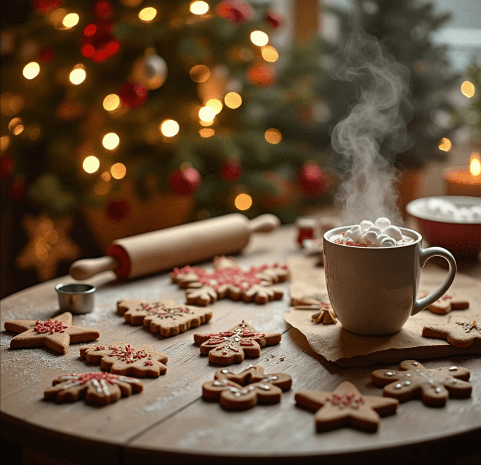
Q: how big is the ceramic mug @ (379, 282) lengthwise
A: Approx. 11.7 cm
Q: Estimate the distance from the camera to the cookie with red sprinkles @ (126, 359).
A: Approx. 77.0 cm
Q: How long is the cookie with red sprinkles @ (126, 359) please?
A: Approx. 7.5 cm
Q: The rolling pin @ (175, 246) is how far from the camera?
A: Approx. 101.3 cm
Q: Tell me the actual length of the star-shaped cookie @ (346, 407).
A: Approx. 7.9 cm
